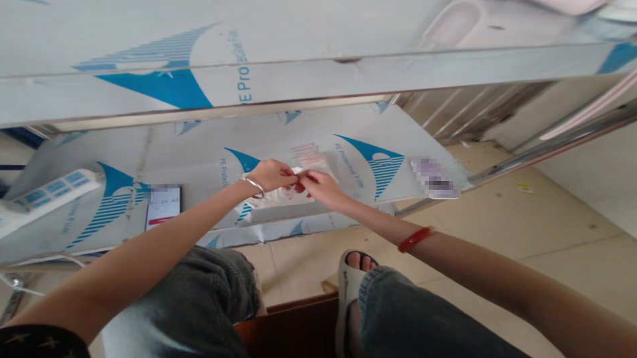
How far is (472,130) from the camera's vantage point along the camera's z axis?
1521mm

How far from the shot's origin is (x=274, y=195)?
0.549 m

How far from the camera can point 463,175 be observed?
2.181 ft

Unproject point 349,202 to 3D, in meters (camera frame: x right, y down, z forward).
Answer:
(0.046, 0.048, 0.353)

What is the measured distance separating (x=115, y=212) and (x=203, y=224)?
37.7cm

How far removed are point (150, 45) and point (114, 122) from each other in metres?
0.740

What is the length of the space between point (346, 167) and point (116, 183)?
24.23 inches

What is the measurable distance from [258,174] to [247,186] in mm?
35

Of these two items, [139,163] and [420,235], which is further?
[139,163]

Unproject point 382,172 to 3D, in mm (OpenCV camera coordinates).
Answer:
(174, -25, 638)

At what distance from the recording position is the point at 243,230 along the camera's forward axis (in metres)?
0.872

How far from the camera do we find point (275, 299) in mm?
818

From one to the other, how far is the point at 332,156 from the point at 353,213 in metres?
0.338

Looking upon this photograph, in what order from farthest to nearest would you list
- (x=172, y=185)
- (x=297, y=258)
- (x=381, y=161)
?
1. (x=297, y=258)
2. (x=381, y=161)
3. (x=172, y=185)

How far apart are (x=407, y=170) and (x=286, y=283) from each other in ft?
2.321

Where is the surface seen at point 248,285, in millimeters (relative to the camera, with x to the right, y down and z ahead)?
(-166, 332, 517)

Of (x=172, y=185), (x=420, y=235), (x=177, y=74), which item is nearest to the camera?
(x=177, y=74)

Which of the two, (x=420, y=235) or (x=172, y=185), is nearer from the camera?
(x=420, y=235)

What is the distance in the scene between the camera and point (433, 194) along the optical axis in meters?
0.624

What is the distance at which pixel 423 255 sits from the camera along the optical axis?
1.004 ft

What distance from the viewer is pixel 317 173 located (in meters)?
0.404

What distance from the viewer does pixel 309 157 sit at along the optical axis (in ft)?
1.985
